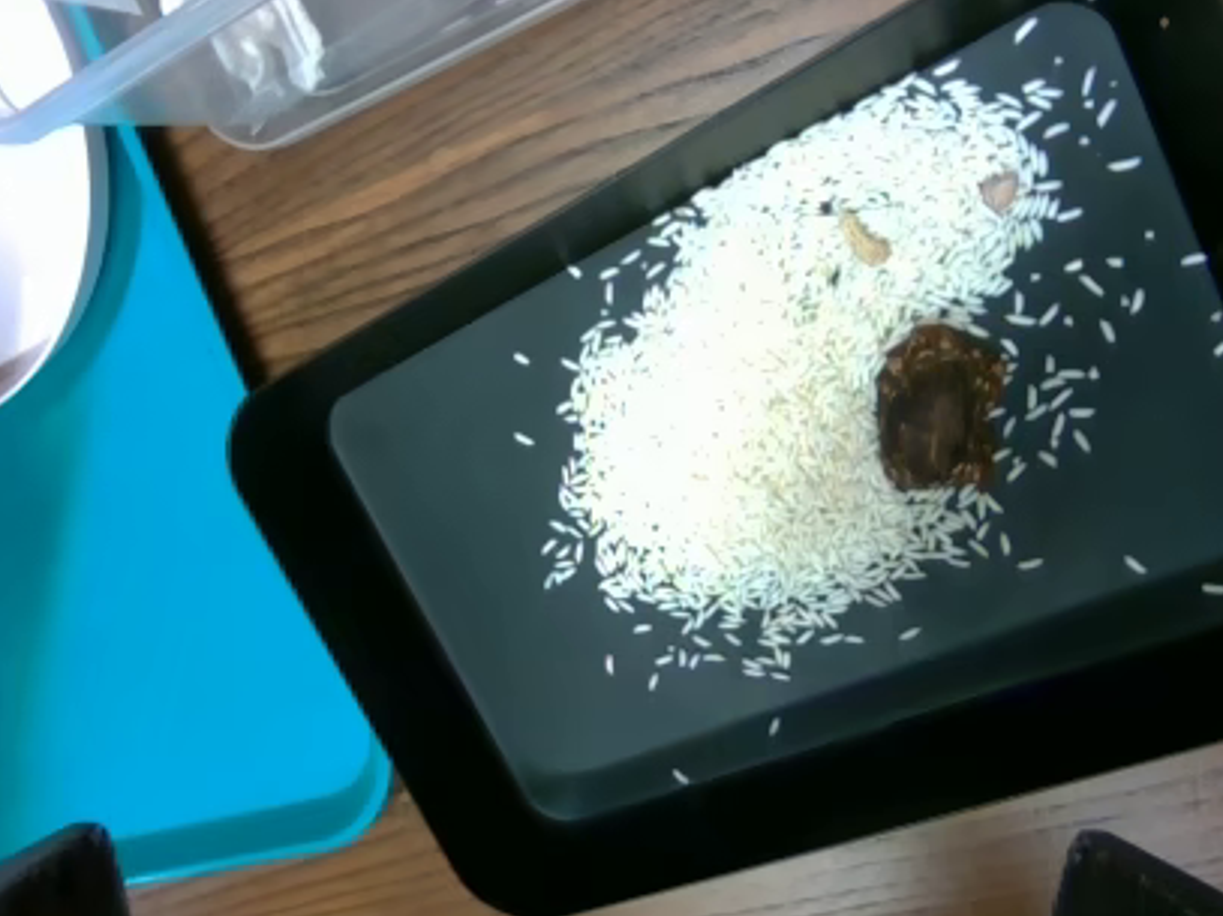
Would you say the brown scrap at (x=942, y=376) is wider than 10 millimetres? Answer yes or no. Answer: Yes
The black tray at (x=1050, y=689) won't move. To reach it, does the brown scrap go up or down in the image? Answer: Down
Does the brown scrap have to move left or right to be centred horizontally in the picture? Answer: Left
